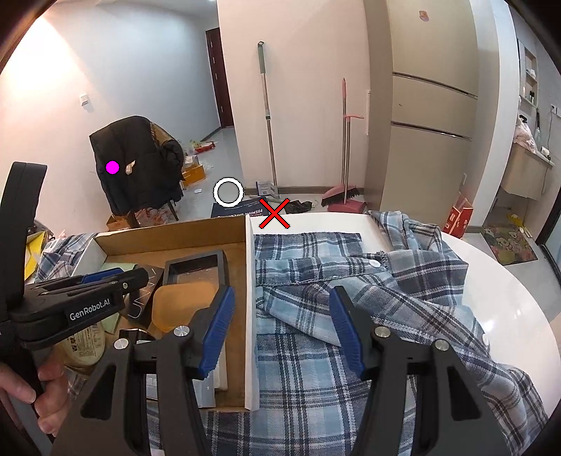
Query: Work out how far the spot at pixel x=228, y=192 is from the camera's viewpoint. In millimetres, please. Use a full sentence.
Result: In this image, the depth of the spot at pixel x=228, y=192 is roughly 1835 millimeters.
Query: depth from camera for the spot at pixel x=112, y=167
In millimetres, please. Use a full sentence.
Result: The spot at pixel x=112, y=167 has a depth from the camera of 1030 millimeters.
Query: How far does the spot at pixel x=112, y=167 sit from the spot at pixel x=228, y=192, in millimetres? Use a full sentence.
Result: The segment joining the spot at pixel x=228, y=192 and the spot at pixel x=112, y=167 has a length of 1019 millimeters.
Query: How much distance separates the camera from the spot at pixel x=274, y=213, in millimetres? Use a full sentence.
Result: Along the camera's viewing axis, the spot at pixel x=274, y=213 is 1543 millimeters out.
